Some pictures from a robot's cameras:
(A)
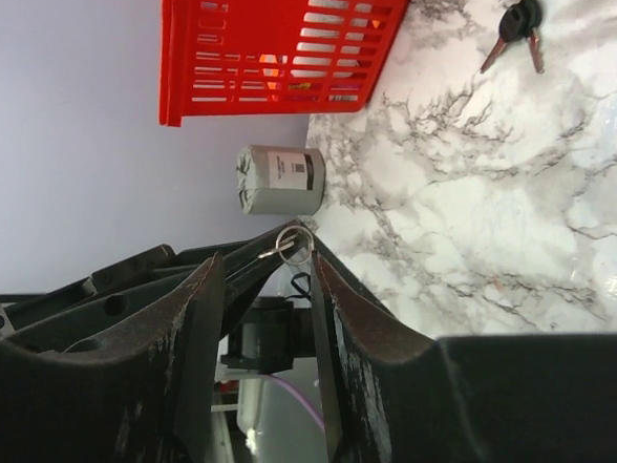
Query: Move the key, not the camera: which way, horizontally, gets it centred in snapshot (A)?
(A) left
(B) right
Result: A
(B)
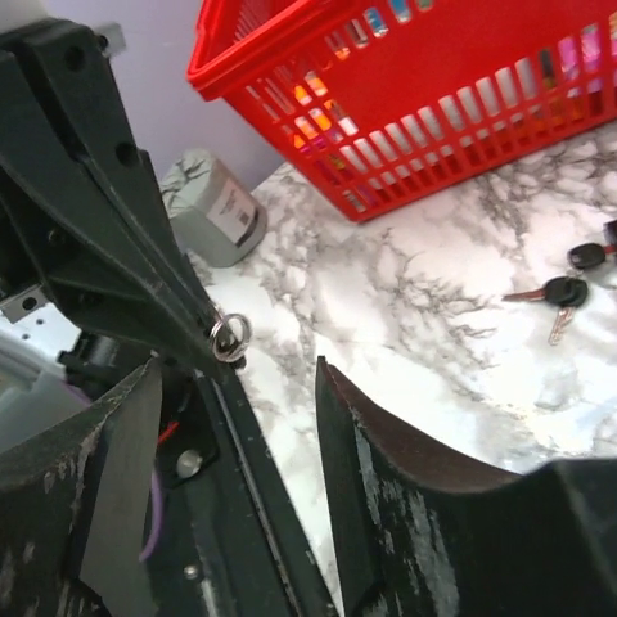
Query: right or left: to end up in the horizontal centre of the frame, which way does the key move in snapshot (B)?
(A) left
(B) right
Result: A
